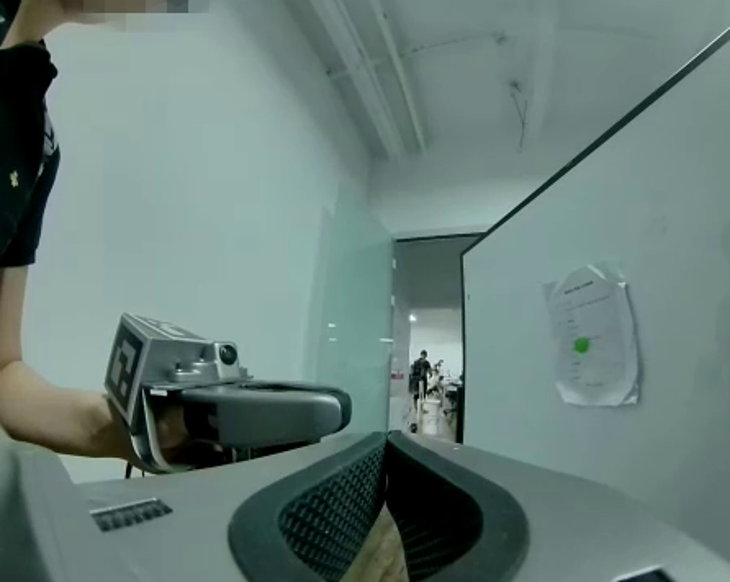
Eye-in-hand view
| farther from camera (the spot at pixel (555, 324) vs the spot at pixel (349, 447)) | The spot at pixel (555, 324). |
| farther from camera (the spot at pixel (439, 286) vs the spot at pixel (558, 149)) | The spot at pixel (439, 286). |
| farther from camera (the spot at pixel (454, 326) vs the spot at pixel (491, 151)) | The spot at pixel (454, 326). |
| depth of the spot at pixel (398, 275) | 7.2ft. |
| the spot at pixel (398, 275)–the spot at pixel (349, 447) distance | 7.0ft. |
